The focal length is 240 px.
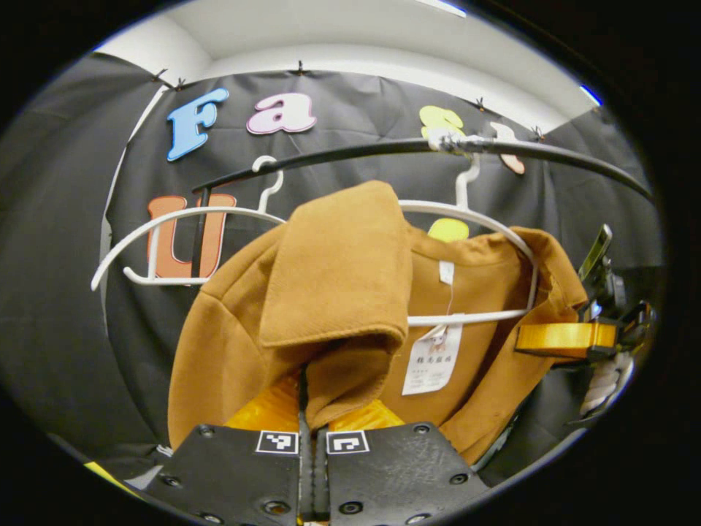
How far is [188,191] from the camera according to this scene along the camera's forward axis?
1.720 feet

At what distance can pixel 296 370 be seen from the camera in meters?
0.109

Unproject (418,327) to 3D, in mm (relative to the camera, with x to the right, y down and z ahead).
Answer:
(52, 54, 164)

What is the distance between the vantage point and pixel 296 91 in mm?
586

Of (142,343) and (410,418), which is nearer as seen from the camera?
(410,418)

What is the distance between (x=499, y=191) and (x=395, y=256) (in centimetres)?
75.2

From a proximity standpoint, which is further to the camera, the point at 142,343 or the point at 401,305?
the point at 142,343

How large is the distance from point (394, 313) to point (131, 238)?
0.638 feet

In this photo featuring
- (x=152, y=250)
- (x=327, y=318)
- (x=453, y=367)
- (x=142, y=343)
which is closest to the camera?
(x=327, y=318)

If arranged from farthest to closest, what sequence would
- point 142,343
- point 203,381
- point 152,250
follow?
point 142,343
point 152,250
point 203,381

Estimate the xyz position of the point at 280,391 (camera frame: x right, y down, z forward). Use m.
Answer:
(-0.032, 0.073, 0.097)

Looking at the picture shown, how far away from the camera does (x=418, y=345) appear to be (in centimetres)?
16.5

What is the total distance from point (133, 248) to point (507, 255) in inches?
33.34

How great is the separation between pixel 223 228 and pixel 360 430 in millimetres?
599

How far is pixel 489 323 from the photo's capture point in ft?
0.609

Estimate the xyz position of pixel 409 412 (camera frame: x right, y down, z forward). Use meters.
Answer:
(0.059, 0.148, 0.163)

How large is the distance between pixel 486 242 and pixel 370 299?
161 millimetres

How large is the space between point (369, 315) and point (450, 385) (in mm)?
167

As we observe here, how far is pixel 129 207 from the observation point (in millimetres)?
460

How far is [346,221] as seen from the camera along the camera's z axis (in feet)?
0.372

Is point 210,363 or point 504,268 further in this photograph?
point 504,268

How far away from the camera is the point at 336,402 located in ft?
0.283

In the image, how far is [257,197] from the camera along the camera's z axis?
1.843ft
